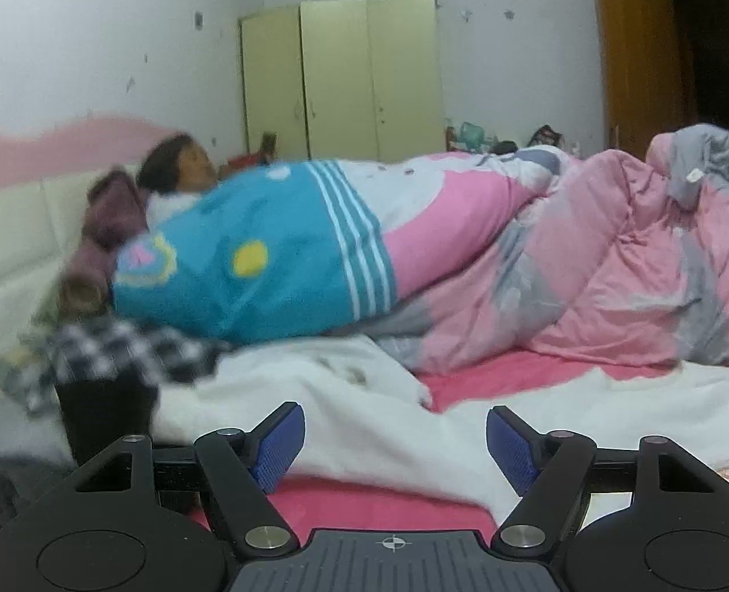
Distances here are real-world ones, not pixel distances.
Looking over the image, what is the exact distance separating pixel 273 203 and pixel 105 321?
341 millimetres

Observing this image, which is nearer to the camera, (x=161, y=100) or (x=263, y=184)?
(x=263, y=184)

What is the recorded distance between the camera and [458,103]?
2371 millimetres

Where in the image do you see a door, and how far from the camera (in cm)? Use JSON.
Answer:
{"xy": [670, 48], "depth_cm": 188.6}

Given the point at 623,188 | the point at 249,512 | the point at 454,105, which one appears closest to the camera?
the point at 249,512

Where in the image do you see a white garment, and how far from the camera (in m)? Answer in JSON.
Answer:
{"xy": [405, 421], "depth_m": 0.490}

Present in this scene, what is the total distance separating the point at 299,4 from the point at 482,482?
233.3cm

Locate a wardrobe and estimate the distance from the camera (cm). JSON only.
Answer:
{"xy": [342, 76], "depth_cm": 200.9}

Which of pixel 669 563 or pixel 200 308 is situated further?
pixel 200 308

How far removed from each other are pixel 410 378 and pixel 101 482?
1.780ft

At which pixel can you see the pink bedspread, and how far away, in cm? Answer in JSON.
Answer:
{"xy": [515, 378], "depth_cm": 62.6}

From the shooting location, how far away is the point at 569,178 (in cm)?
74.2

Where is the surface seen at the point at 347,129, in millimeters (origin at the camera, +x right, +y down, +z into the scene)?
(-96, -860, 2118)

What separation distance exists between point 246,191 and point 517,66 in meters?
2.223

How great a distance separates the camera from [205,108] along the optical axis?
1.723 metres

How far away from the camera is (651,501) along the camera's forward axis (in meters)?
0.057

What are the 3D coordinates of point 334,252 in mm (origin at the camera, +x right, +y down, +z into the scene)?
(-47, -68, 671)

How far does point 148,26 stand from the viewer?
1250 mm

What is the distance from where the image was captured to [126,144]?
1152mm

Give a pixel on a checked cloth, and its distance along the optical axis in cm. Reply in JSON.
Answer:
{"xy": [123, 352], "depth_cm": 54.0}

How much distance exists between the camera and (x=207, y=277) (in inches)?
24.68

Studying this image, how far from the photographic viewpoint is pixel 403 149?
7.097 feet
